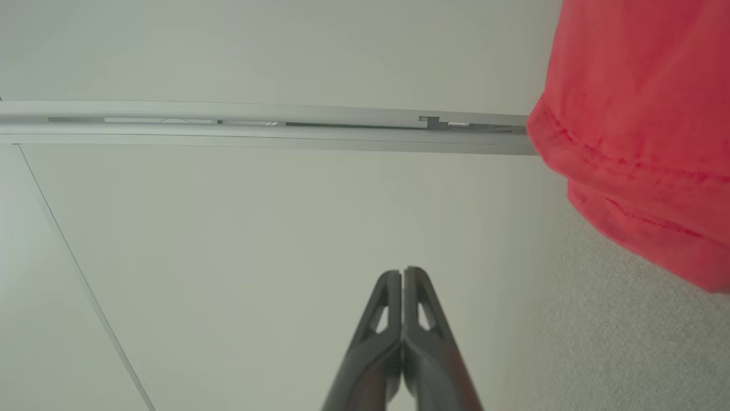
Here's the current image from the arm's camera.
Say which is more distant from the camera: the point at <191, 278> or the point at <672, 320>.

the point at <191, 278>

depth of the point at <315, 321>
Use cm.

around 92.7cm

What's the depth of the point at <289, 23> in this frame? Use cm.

around 65.7cm

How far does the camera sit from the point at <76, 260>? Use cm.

around 90.4cm

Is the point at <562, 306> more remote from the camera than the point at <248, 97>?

no

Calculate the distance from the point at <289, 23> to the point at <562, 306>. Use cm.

around 57.3cm

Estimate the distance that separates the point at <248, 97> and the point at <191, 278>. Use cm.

around 43.8cm

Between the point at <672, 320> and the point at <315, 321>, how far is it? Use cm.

around 81.8cm

